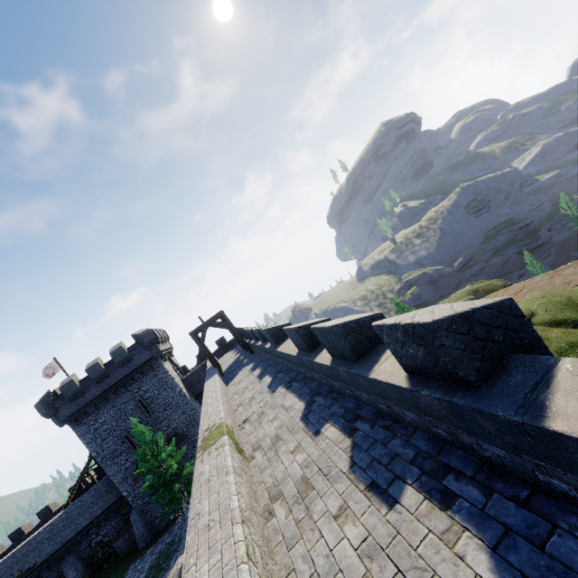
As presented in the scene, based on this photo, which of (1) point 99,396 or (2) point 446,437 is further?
(1) point 99,396

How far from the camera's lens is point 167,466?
2273 centimetres

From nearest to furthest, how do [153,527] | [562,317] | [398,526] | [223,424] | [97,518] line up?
[398,526] < [223,424] < [562,317] < [153,527] < [97,518]

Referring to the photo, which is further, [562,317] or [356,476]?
[562,317]

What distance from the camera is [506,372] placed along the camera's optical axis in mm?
3357

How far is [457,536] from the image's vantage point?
10.6 ft

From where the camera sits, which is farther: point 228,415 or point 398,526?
point 228,415

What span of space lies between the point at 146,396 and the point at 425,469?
3190 centimetres

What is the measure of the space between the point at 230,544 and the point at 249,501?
157 cm

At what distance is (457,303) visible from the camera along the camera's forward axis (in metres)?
4.32

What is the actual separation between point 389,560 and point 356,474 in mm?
1519

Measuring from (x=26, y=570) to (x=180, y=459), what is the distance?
2239 cm

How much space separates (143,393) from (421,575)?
107 feet

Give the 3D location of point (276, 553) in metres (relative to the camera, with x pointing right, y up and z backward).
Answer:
(-0.19, -4.19, -4.58)

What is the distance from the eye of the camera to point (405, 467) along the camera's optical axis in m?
4.45

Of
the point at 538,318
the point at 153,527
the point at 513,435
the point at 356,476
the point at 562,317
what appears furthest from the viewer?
the point at 153,527

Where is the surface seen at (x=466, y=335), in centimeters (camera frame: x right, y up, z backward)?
(212, -56, -346)

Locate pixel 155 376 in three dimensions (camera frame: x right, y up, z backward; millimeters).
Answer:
(-14044, -9188, -30469)

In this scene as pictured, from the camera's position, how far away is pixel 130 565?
25750 millimetres

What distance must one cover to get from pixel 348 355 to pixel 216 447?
4.12m

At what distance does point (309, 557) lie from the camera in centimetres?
416

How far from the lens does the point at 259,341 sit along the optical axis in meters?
18.8

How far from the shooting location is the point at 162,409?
99.0ft
